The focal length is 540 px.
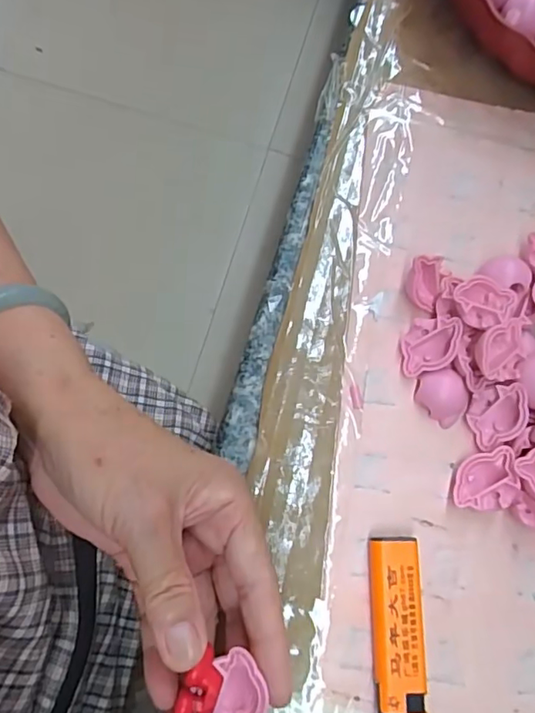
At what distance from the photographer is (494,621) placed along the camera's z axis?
0.273 meters

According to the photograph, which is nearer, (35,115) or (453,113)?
(453,113)

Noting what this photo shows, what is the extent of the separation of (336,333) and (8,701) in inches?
9.34

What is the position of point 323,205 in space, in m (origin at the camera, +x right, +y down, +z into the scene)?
(0.033, -0.090, 0.326)

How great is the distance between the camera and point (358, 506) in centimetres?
28.2

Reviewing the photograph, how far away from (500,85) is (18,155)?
138.8cm

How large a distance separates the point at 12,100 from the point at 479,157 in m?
1.324

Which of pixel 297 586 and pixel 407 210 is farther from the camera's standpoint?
pixel 407 210

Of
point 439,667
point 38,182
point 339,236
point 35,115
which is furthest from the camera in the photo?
point 38,182

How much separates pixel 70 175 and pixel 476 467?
4.732 ft

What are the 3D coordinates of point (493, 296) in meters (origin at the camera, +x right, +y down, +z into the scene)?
(0.123, -0.032, 0.296)

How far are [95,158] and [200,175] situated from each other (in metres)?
0.284

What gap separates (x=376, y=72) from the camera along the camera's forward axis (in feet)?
1.139

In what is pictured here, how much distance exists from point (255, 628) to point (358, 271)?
197mm

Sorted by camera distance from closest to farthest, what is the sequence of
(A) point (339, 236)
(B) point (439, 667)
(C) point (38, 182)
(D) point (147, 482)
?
(D) point (147, 482), (B) point (439, 667), (A) point (339, 236), (C) point (38, 182)

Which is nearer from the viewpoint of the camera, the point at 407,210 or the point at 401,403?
the point at 401,403

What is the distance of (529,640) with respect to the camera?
0.895 ft

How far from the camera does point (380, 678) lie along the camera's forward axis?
0.831 feet

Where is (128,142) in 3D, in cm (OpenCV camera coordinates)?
(-34.8, -53.7, 136.2)

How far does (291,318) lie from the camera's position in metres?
0.312

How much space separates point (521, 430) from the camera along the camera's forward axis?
28.4 centimetres

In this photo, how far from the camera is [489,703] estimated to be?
0.865 feet

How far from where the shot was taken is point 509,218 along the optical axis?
336 mm
